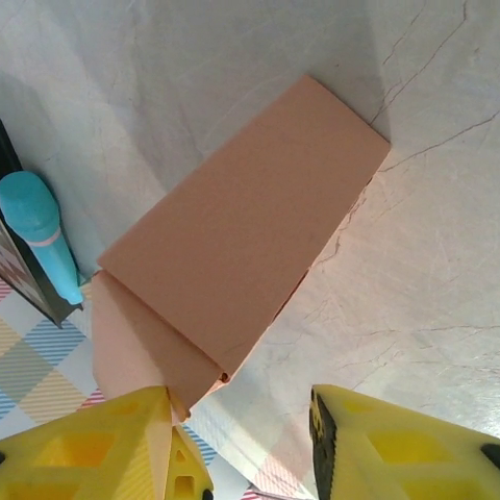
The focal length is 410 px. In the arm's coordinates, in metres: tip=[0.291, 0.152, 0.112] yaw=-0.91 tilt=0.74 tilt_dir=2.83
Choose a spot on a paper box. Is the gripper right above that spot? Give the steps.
Paper box: pixel (221, 254)
Where the gripper would land: (410, 176)
Gap right in the picture: about -0.022 m
Gap up in the picture: about 0.017 m, after correcting for the viewing angle (in raw pixels, the point is below the landing spot)
Picture right, in the arm's axes = (cos(yaw), sin(yaw)) = (cos(-0.91), sin(-0.91)) = (0.614, -0.790)
Picture up, in the arm's axes = (-sin(yaw), cos(yaw)) = (0.790, 0.614)
Move = gap right * picture right + gap up * picture up = -0.022 * (0.614, -0.790) + 0.017 * (0.790, 0.614) = (0.000, 0.028) m
Target = tip + move = (0.291, 0.152) + (0.000, 0.028) = (0.291, 0.180) m
Length of the move = sqrt(0.000^2 + 0.028^2) = 0.028 m
Lined up (within 0.02 m)? 0.028 >= 0.02, so no
